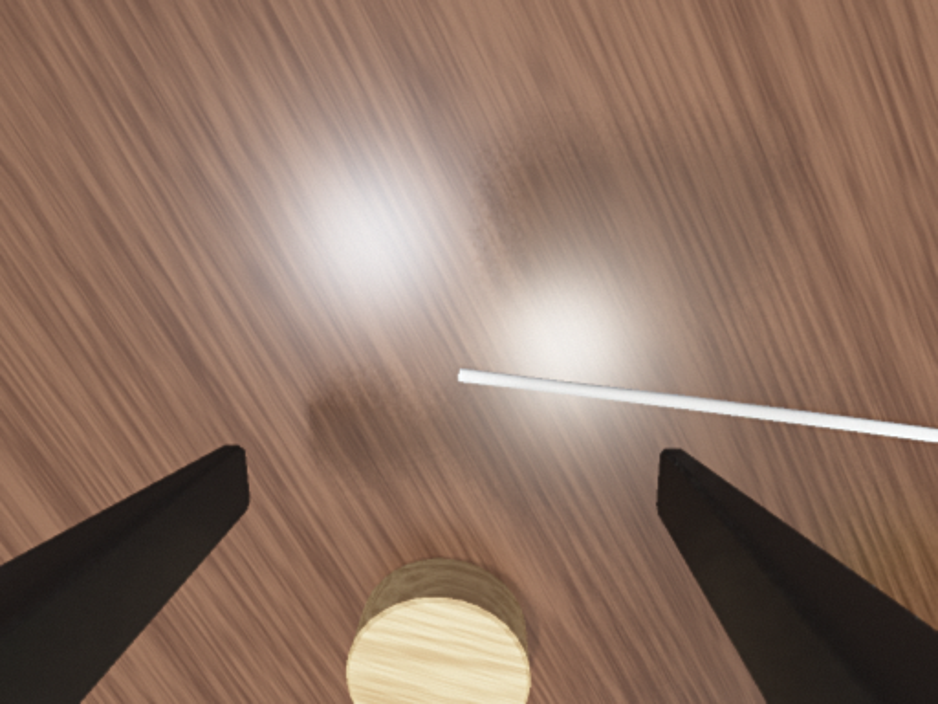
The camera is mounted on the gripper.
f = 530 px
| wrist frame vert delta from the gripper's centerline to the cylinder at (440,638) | down 5.5 cm |
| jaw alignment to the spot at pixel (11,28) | left 11.5 cm; up 10.6 cm |
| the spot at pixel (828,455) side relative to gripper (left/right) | right |
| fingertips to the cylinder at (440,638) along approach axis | 1.5 cm |
